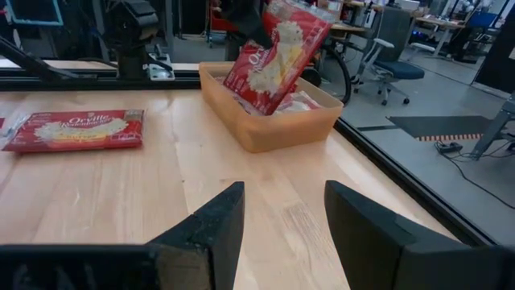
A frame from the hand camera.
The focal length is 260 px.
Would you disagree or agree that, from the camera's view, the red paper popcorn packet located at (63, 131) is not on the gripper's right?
agree

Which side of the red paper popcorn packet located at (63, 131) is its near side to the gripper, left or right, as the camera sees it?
right

